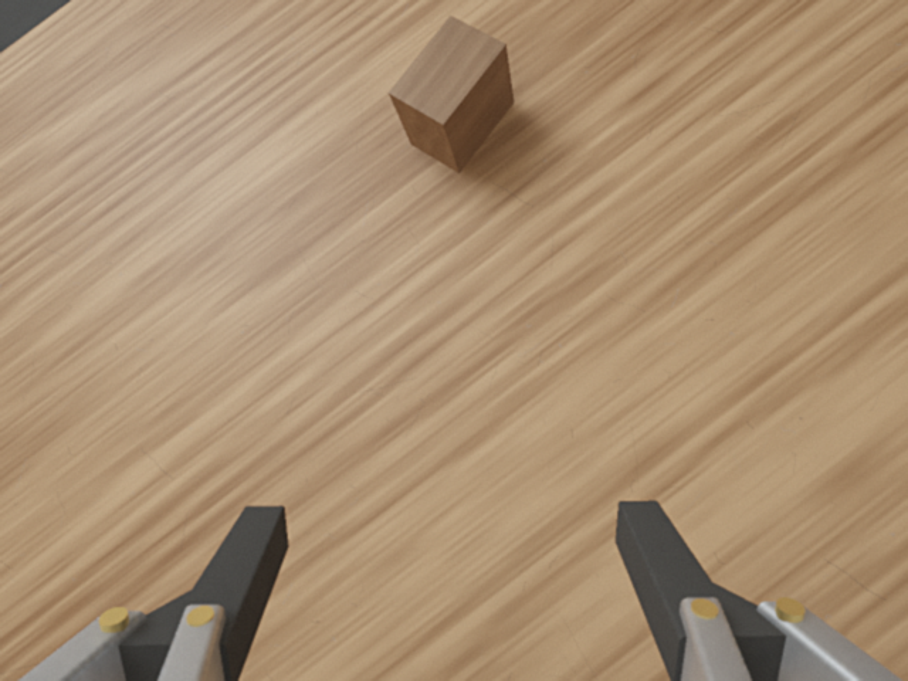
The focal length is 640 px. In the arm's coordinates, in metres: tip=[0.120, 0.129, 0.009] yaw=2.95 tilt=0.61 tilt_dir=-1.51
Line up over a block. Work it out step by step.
Block: at (454, 92)
Going straight down, the gripper lands at: (489, 520)
Gap right in the image ≈ -0.004 m
Gap up in the image ≈ 0.146 m
Image right, in the arm's axes = (cos(yaw), sin(yaw)) = (cos(2.95), sin(2.95)) = (-0.982, 0.190)
Image up, in the arm's axes = (-sin(yaw), cos(yaw)) = (-0.190, -0.982)
Move = gap right * image right + gap up * image up = -0.004 * (-0.982, 0.190) + 0.146 * (-0.190, -0.982) = (-0.024, -0.144) m
Target = tip + move = (0.120, 0.129) + (-0.024, -0.144) = (0.096, -0.015) m
Length of the move = sqrt((-0.024)^2 + (-0.144)^2) = 0.146 m
Lined up before the move (within 0.02 m)? 0.146 >= 0.02, so no
